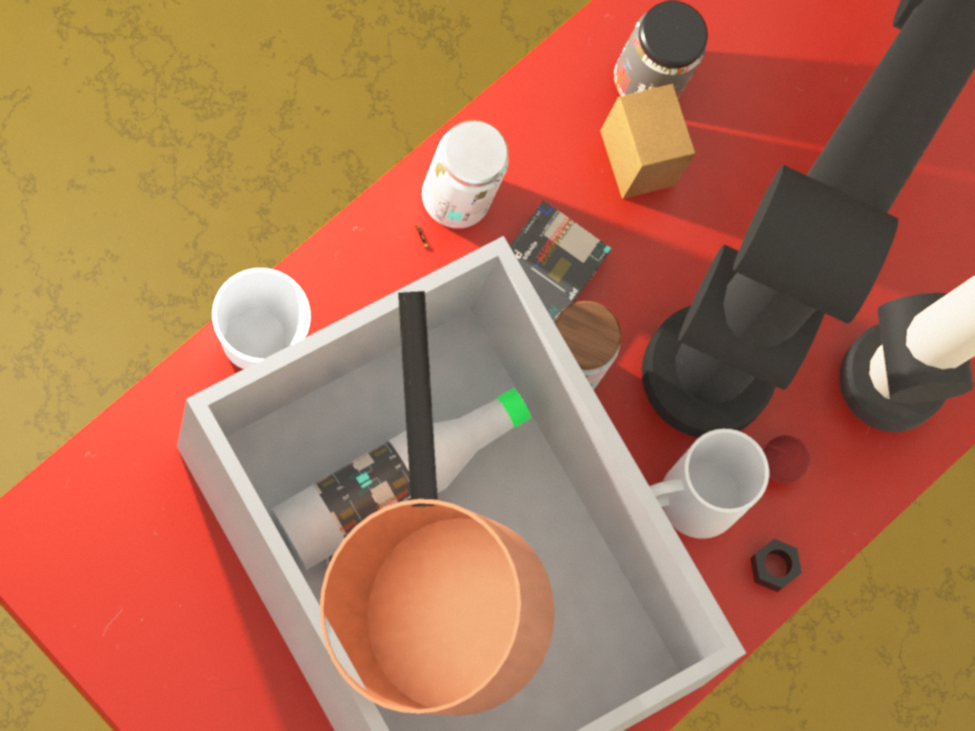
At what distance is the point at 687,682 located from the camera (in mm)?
2544

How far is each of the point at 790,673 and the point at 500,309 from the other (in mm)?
997

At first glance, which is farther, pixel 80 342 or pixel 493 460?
pixel 80 342

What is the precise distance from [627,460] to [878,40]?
55.0 cm

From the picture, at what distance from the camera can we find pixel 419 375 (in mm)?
2500

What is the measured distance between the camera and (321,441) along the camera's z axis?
272.4 centimetres

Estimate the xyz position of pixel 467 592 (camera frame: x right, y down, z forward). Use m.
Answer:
(-0.017, 0.186, 2.574)

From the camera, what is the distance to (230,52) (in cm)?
363.4

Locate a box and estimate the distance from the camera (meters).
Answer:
[557, 257], 2.772 meters

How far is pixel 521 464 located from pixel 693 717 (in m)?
0.85

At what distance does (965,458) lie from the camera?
3.63m

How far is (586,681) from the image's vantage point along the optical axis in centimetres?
270.3

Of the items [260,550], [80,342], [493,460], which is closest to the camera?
[260,550]

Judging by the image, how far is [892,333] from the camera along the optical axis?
2686mm

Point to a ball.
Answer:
(786, 459)

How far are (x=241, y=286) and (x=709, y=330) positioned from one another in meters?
0.41

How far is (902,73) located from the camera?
251.2cm

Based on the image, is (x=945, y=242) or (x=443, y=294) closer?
(x=443, y=294)

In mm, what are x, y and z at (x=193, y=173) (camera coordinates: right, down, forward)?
(-336, -220, 3590)
